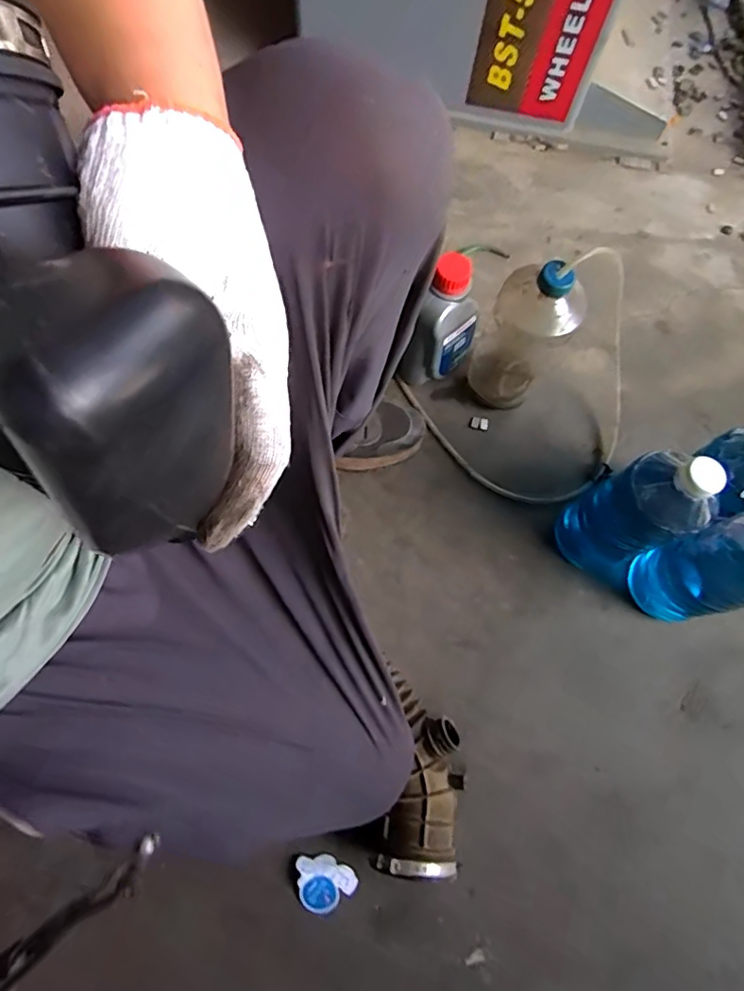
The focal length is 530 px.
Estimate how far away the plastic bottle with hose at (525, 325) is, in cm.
71.5
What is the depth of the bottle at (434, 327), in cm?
73.9
